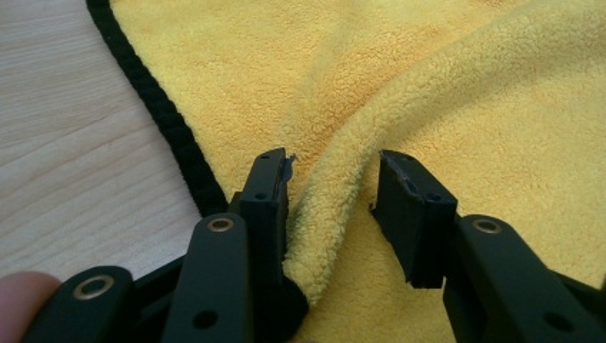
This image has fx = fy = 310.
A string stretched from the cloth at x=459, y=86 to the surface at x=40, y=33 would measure 8 inches.
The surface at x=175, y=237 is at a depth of 4 inches.
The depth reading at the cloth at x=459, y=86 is 5 inches.
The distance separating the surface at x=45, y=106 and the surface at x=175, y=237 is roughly 4 inches.
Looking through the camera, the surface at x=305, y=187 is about 4 inches away.
